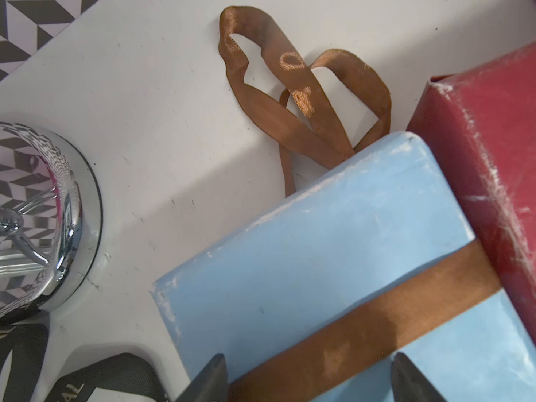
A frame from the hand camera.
Prompt: Must the end effector translate rightward to align with the brown ribbon at (x=362, y=337)?
A) No B) Yes
Response: B)

Prompt: Report the distance the light-blue paper-wrapped box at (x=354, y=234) lies ahead of the fingertips along the gripper's heading.
A) 14.1 centimeters B) 3.7 centimeters C) 7.2 centimeters D) 1.9 centimeters
Response: D)

Prompt: Give the up/down error between the gripper's forward axis and the brown ribbon at (x=362, y=337), measured in the wrist camera view.
Response: Up by 0.8 centimeters.

Prompt: Gripper needs to go left or right to reach the light-blue paper-wrapped box?
A) left B) right
Response: B)

